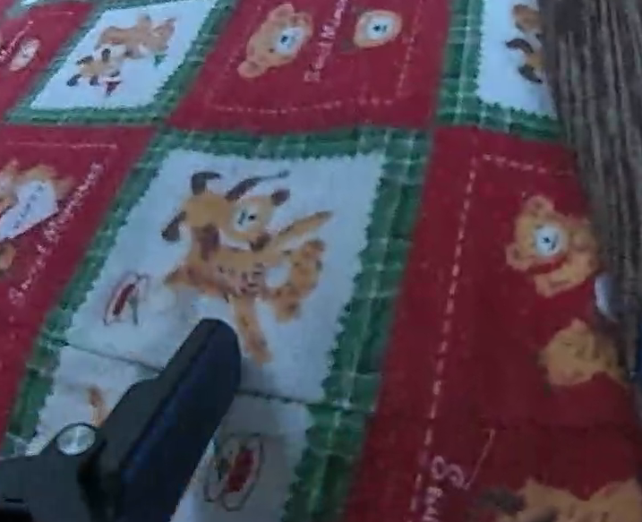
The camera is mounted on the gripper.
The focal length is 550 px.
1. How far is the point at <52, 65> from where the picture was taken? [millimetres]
226 mm
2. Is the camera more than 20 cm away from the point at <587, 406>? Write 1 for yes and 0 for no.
0
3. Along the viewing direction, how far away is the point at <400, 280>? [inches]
5.0 in
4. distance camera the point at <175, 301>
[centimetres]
13.7 cm
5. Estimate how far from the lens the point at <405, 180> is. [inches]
5.6 in
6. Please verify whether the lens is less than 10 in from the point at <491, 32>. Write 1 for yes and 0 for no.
1
